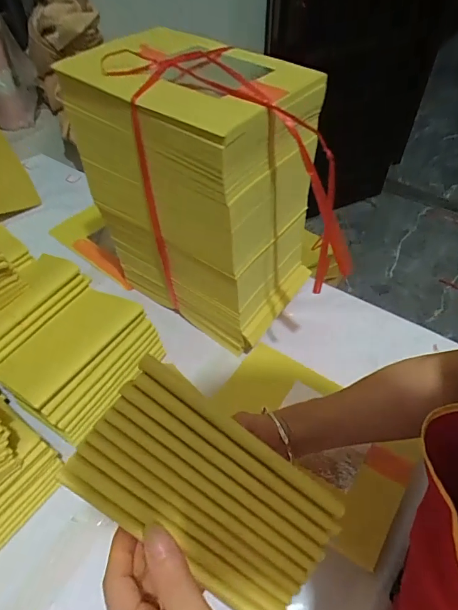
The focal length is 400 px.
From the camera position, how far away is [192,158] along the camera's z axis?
0.358 meters

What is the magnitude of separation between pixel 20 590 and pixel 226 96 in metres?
0.514

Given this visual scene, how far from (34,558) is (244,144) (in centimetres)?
45.3

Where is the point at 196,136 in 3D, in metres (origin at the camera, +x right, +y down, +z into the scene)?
(-0.027, -0.141, 0.336)

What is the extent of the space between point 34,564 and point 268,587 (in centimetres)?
29.1

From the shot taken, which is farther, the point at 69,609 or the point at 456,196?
the point at 456,196

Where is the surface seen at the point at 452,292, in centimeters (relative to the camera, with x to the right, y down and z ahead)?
(104.5, -5.7, 187.8)

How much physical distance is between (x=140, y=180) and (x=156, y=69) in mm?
107

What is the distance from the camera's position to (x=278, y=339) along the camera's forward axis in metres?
0.590

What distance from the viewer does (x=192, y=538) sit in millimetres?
247

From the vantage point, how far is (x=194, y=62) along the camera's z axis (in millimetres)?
376

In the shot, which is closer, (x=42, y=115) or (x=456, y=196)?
(x=42, y=115)

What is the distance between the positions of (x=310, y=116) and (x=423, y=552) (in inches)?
15.49

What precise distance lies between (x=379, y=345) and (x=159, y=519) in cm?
44.8

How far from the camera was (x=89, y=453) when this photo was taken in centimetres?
24.9

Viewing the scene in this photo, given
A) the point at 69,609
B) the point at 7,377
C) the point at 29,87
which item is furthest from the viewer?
the point at 29,87

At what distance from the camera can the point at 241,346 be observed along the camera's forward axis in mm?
552

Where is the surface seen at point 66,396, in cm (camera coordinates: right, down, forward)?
(-17.9, 10.0, 44.1)

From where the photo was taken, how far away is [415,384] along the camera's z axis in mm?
370

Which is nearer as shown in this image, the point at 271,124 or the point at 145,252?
the point at 271,124

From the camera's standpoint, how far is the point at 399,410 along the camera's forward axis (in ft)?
1.196

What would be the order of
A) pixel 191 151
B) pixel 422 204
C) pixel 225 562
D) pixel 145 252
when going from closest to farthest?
pixel 225 562 < pixel 191 151 < pixel 145 252 < pixel 422 204

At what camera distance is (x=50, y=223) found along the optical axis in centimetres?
81.8
